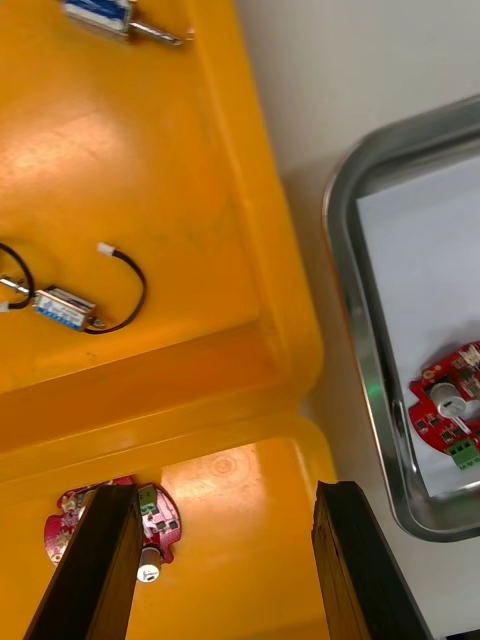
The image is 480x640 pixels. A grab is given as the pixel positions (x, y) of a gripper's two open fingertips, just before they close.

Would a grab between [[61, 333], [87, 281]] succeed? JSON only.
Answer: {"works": true}

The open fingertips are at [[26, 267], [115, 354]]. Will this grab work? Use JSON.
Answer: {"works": false, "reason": "blocked"}

